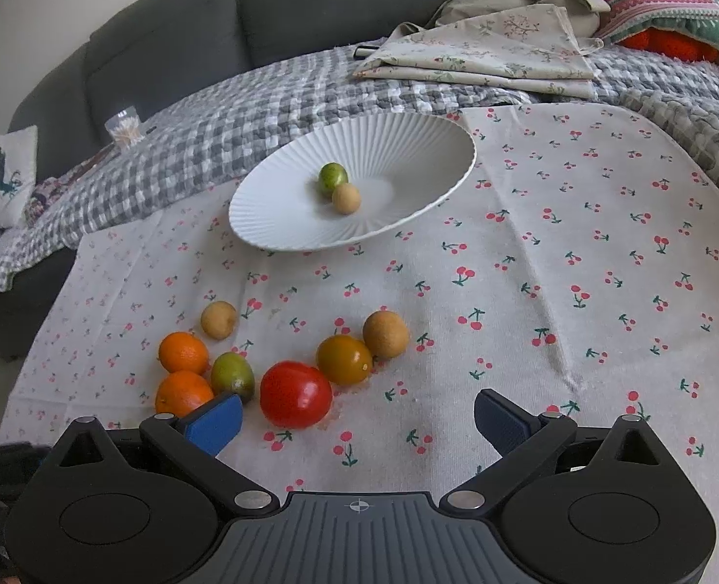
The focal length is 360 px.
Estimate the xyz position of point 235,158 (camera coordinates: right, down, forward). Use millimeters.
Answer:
(-156, -169, 419)

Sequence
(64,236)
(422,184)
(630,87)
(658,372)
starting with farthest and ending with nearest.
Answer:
(64,236)
(630,87)
(422,184)
(658,372)

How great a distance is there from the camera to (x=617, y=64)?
333 millimetres

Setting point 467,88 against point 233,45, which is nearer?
point 467,88

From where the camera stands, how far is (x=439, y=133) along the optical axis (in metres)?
0.309

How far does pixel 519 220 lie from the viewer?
0.834ft

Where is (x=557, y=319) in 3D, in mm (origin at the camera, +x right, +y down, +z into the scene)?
(116, 15, 190)

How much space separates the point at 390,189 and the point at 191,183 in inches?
11.07

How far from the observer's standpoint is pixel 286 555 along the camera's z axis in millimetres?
42

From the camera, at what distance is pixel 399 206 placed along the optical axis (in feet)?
0.953

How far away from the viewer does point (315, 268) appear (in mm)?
280

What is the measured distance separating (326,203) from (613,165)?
269 mm

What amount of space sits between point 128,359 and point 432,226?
0.940 feet

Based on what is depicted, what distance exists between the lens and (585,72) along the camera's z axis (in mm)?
315

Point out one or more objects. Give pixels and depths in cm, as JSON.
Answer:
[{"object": "white cherry-print cloth", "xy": [603, 263], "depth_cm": 20.4}, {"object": "white ribbed plate", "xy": [409, 131], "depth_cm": 33.5}, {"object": "glossy red tomato", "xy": [295, 392], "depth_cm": 17.9}]

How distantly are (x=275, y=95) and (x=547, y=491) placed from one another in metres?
0.535

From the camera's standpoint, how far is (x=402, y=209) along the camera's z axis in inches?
11.09

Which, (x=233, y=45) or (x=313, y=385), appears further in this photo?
(x=233, y=45)
